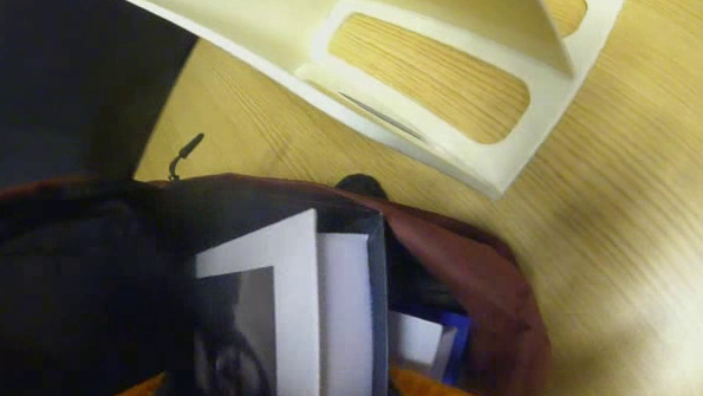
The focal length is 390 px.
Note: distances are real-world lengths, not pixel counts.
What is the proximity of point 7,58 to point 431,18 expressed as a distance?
1.507 ft

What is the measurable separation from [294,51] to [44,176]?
0.466 metres

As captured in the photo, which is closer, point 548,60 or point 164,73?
point 548,60

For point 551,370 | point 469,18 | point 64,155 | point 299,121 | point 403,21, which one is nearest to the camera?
point 551,370

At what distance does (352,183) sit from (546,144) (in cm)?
13.0

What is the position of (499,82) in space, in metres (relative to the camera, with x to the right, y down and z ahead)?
(0.091, -0.077, 0.206)

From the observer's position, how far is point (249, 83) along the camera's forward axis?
1.225 feet

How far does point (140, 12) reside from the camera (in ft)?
1.235

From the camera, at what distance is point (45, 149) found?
1.368 ft

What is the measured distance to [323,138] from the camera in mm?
297

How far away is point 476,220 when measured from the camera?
21.0 centimetres

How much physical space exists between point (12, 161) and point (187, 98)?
28.7cm

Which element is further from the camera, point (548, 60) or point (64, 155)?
point (64, 155)

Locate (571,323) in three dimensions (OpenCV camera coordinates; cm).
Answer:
(11.9, 6.8, 16.4)

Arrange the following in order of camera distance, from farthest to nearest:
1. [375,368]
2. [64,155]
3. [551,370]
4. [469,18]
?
[64,155]
[469,18]
[551,370]
[375,368]

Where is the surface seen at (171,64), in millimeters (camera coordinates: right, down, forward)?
(-247, -226, 479)

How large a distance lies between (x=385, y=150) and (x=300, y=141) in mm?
87

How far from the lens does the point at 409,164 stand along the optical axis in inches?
9.72

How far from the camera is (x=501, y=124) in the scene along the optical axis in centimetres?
20.4

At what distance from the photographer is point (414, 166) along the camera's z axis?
0.804ft

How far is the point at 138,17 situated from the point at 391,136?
0.454 metres

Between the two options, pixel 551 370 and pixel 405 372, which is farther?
pixel 551 370

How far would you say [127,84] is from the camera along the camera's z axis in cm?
44.8
